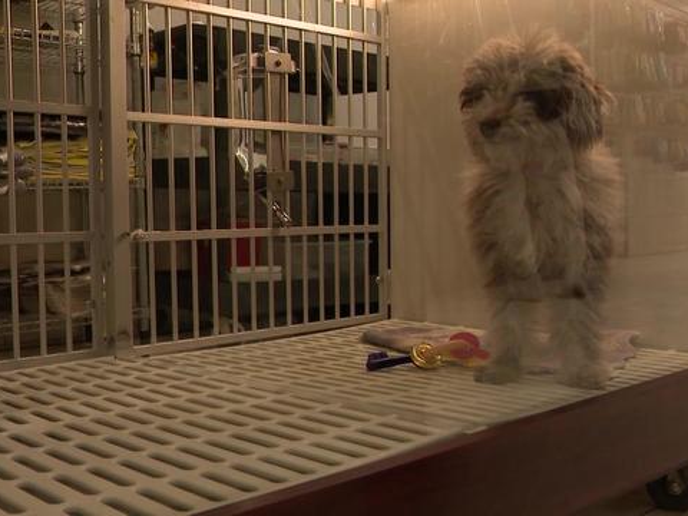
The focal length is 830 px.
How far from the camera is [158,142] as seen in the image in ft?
4.46

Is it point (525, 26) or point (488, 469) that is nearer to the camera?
point (488, 469)

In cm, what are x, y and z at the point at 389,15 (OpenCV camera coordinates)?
(8, -46, 156)

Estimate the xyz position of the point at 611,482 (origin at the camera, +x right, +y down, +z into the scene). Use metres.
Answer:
(0.30, 0.25, 0.95)

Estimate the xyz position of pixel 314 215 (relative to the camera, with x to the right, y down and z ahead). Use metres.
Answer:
(-0.06, -0.08, 1.54)

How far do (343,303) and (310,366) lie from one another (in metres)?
0.39

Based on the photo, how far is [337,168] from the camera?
1.59m

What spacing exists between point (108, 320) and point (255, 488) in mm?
732

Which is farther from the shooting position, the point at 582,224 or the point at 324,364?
the point at 324,364

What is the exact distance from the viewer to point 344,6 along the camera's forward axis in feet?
5.13

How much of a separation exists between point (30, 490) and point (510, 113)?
2.17ft

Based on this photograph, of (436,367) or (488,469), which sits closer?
(488,469)

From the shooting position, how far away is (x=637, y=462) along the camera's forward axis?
3.26 ft

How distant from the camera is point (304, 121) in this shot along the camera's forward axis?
59.2 inches

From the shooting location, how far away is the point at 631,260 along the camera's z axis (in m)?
1.09

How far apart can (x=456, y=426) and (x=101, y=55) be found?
832mm

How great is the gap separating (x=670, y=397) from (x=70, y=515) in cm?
74

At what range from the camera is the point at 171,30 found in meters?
1.35

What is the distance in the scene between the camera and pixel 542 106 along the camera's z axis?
3.17ft

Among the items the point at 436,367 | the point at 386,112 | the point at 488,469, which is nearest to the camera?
the point at 488,469

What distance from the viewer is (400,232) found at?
63.3 inches

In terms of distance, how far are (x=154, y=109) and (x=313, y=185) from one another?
339mm

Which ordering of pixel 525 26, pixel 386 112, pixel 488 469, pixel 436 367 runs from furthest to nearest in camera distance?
pixel 386 112 > pixel 436 367 > pixel 525 26 > pixel 488 469
